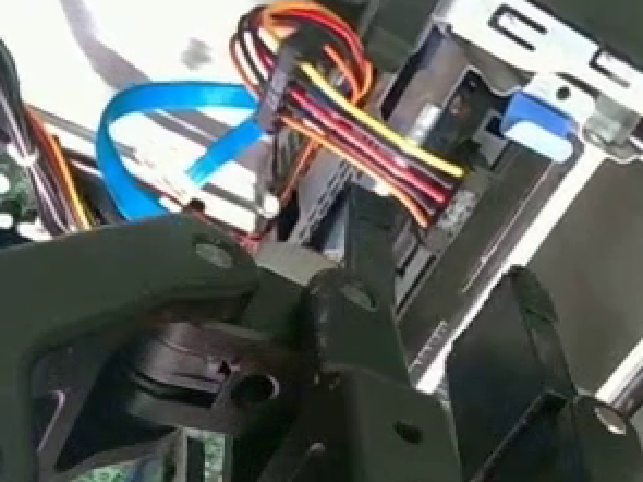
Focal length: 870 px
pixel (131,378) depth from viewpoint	10.2 cm
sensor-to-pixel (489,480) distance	12.3 cm
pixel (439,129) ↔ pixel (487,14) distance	4.6 cm
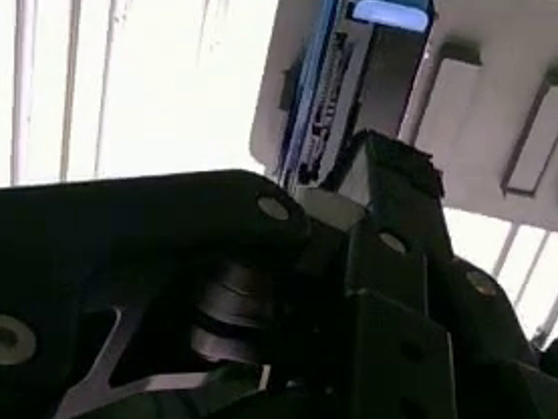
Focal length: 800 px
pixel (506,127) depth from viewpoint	35.1 cm
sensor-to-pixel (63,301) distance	8.1 cm
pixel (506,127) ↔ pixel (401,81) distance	17.6 cm
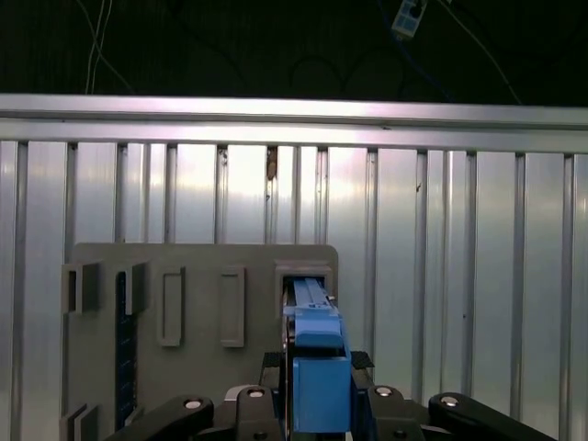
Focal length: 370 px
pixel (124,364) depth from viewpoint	26.3 cm
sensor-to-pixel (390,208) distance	29.1 cm
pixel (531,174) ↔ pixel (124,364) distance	34.7 cm
